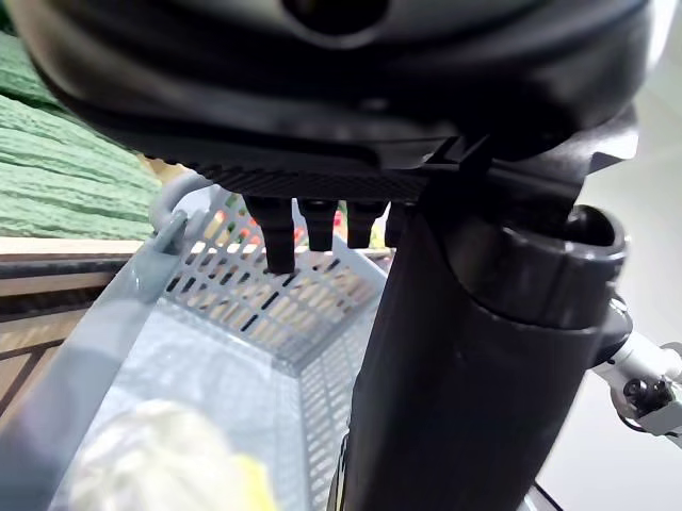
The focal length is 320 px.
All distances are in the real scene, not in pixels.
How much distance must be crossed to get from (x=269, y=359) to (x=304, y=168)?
15.17 inches

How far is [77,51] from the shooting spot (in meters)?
0.04

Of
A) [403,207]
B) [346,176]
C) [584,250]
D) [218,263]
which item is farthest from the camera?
[218,263]

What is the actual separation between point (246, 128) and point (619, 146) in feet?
0.19

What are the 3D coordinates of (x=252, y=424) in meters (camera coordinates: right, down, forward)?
(-0.106, 0.160, 0.329)

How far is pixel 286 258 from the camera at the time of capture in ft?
0.52

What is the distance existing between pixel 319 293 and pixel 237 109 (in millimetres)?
351

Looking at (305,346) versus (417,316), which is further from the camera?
(305,346)

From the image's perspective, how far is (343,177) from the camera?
0.07m

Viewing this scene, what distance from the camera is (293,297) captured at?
0.39 metres

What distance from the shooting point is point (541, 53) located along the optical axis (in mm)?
39

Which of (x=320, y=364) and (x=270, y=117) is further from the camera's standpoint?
(x=320, y=364)

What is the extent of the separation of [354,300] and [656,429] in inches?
12.44

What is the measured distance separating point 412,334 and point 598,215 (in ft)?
0.12

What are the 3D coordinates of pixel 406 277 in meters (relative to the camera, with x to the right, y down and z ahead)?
(0.010, 0.001, 0.061)

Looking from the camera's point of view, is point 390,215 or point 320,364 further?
point 320,364

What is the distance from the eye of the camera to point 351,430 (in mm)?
84

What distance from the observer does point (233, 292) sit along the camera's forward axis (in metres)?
0.36

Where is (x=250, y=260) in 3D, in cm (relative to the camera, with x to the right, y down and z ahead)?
(-11.7, -1.3, 35.6)

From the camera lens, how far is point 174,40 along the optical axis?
39 mm

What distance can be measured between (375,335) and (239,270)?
301mm

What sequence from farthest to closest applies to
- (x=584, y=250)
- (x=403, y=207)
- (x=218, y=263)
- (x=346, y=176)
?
(x=218, y=263), (x=403, y=207), (x=346, y=176), (x=584, y=250)

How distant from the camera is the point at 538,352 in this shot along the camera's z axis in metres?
0.05
